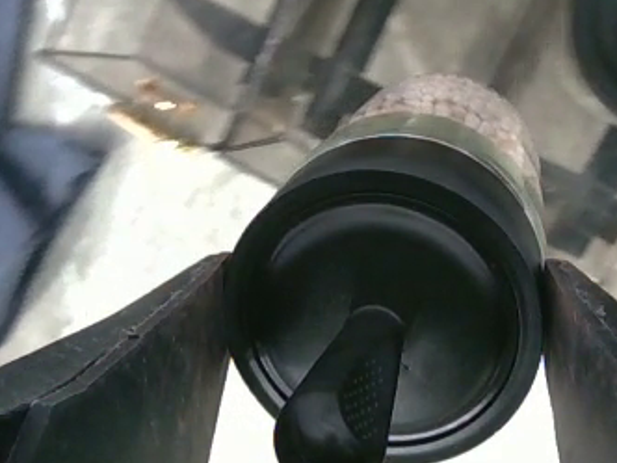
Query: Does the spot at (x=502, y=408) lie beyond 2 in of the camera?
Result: yep
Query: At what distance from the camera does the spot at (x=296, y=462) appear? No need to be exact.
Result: roughly 4 in
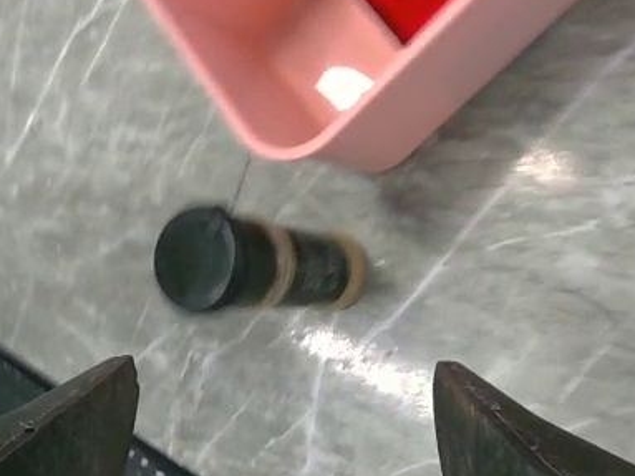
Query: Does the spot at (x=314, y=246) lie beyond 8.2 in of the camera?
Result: yep
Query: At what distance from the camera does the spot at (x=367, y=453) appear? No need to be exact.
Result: roughly 12 in
